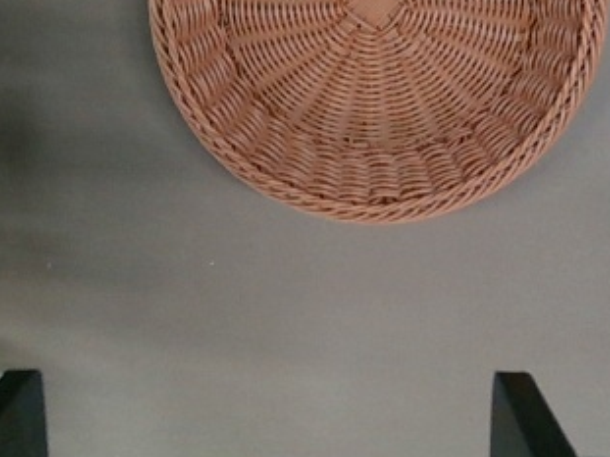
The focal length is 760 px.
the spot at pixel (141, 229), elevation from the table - 0.0 cm
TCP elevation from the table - 40.3 cm
